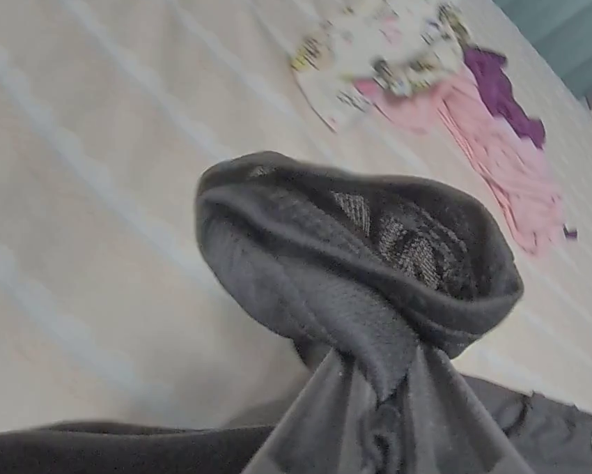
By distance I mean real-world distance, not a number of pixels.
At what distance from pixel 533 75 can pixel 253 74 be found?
0.88 metres

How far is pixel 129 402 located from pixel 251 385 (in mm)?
74

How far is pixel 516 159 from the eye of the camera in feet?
1.36

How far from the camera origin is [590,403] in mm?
395

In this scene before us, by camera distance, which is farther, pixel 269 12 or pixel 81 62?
pixel 269 12

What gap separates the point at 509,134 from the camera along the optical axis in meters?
0.42

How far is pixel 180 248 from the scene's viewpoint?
242mm

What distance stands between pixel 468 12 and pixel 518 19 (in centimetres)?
74.4

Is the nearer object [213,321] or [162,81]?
[213,321]

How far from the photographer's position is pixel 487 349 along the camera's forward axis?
13.45 inches

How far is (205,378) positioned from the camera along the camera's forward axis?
224mm

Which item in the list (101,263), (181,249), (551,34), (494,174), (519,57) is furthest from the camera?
(551,34)

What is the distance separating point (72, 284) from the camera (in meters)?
0.20

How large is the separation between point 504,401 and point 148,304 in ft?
1.01

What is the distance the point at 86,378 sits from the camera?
193 millimetres

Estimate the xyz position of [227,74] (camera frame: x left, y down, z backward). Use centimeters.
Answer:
(6.5, -13.7, -29.8)

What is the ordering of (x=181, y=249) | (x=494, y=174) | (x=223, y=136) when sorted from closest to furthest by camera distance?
(x=181, y=249), (x=223, y=136), (x=494, y=174)

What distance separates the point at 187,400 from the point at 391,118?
0.34 m

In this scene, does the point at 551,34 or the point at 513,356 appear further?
the point at 551,34

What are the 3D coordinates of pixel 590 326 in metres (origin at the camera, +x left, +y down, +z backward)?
(-0.453, 0.171, -0.461)

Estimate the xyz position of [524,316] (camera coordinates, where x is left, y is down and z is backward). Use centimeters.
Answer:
(-26.8, 10.9, -38.8)

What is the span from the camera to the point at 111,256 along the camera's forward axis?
0.22 meters

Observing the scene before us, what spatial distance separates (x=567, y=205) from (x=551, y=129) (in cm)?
24.1
